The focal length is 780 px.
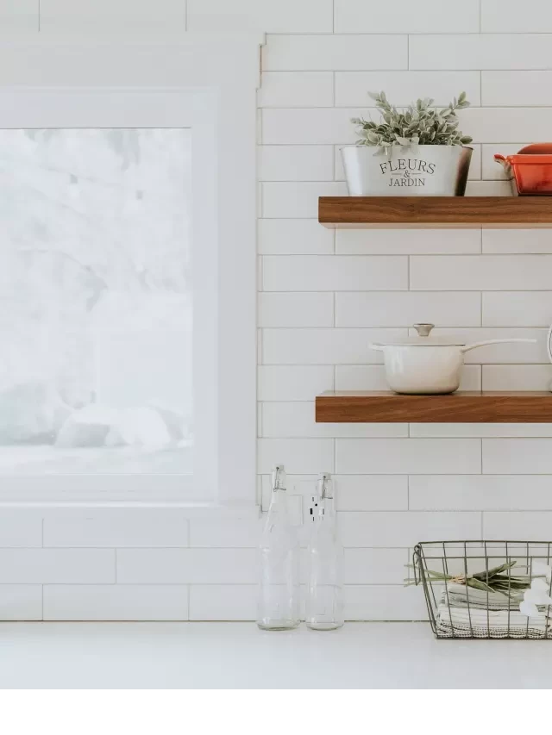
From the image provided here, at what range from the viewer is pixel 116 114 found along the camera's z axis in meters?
1.84

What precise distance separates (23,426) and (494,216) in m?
1.19

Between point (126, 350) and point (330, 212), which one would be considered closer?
point (330, 212)

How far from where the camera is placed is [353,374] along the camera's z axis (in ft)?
5.85

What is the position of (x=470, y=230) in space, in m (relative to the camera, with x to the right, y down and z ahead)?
(0.44, -0.31, 1.77)

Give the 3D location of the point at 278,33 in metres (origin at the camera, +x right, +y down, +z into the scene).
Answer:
(0.00, -0.76, 1.76)

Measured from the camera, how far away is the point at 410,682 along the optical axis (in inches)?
55.6

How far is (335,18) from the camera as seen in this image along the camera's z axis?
5.76 ft

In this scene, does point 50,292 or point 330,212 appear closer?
point 330,212

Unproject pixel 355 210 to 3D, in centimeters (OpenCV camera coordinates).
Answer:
(16, -32, 157)

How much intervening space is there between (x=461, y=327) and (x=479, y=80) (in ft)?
1.83

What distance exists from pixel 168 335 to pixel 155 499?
39 centimetres

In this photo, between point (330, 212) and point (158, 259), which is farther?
point (158, 259)

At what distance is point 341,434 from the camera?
1790mm

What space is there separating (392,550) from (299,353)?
0.50 meters

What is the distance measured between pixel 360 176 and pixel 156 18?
0.61 meters

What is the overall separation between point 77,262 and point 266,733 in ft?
3.73

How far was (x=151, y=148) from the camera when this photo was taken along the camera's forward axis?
1856mm

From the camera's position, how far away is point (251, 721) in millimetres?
1300

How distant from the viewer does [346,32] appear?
1757 mm

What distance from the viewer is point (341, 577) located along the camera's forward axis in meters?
1.72
